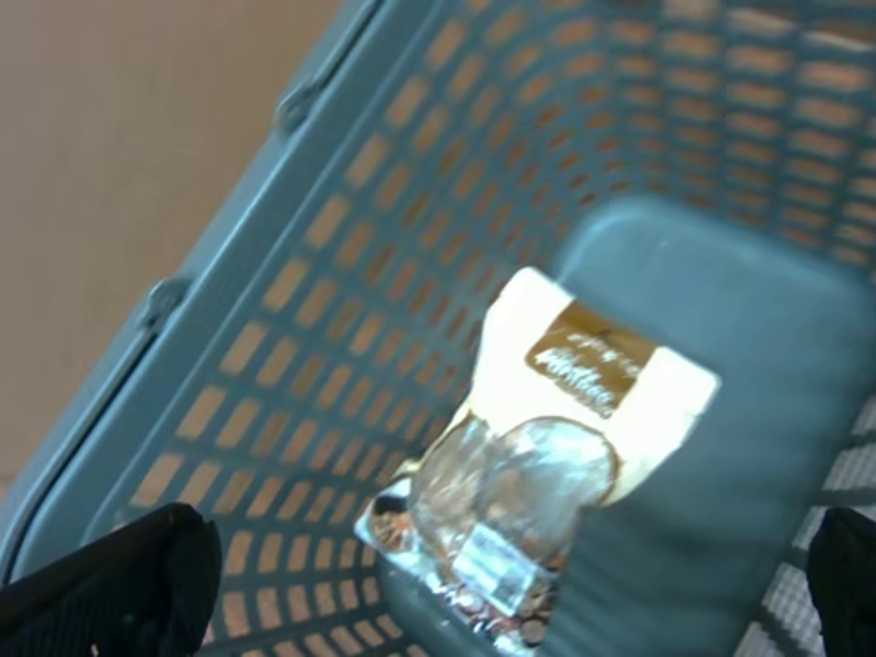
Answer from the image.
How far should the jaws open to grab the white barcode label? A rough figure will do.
5 cm
